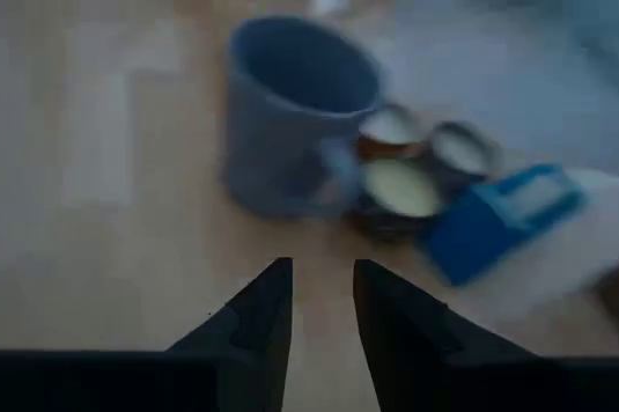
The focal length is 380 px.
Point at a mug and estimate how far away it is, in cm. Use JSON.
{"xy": [303, 80], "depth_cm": 24.2}
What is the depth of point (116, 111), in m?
0.275
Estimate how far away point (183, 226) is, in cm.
23.5
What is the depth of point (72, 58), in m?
0.296
